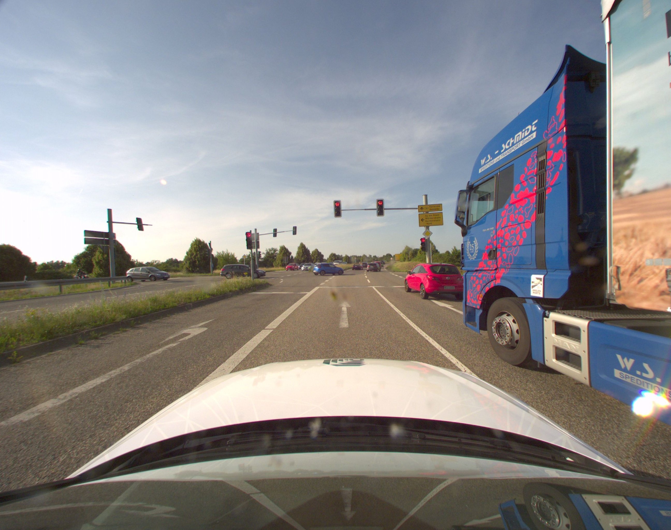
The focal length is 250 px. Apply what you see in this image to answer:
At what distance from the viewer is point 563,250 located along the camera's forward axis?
3114 millimetres

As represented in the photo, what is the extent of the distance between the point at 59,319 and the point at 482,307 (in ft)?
28.2

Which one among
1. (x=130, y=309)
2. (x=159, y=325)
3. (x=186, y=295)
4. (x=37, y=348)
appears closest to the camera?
(x=37, y=348)

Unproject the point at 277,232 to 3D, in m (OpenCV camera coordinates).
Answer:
(-10.34, -5.11, 41.72)

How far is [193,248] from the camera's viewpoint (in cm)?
5209

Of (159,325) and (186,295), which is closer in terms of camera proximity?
(159,325)

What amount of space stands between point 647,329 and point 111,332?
859 centimetres

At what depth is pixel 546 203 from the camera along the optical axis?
299 centimetres

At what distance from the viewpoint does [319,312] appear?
7.83 meters

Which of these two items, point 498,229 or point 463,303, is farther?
point 463,303

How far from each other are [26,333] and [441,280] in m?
11.2

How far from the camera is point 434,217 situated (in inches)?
830

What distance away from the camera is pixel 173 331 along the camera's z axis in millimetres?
5715

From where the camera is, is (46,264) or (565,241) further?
(46,264)

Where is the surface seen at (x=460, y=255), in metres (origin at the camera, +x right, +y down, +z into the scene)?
(2.50, -0.18, 5.21)

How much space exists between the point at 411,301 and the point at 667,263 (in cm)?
819

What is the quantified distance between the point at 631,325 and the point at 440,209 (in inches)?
780

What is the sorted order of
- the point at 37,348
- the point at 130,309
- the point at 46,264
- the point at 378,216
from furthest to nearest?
the point at 46,264 > the point at 378,216 > the point at 130,309 > the point at 37,348

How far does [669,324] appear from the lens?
2231 millimetres

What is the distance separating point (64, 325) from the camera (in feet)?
17.3

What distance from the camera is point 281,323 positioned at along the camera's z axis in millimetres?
6484

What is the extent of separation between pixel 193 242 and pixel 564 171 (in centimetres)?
5934

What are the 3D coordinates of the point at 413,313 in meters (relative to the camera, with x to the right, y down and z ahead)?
(2.17, 1.45, 7.41)
